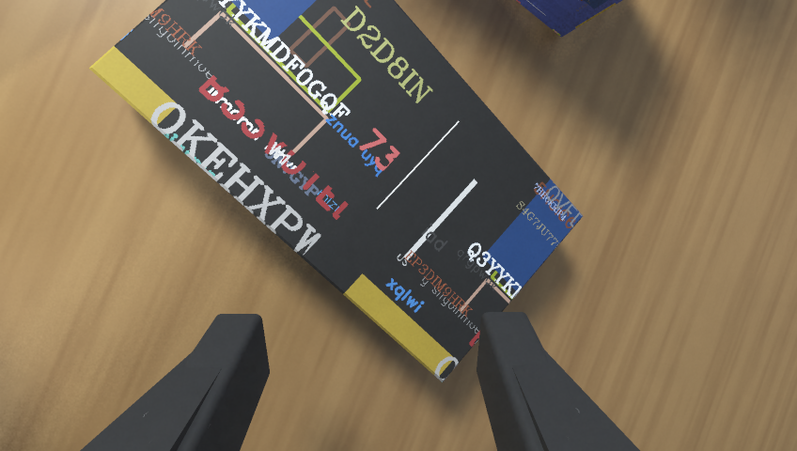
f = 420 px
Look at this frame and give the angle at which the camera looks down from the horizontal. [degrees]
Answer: 75
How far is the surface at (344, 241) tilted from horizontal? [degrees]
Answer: 0
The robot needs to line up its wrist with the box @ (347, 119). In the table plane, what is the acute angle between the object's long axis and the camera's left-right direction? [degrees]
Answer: 44
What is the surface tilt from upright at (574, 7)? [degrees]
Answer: 0
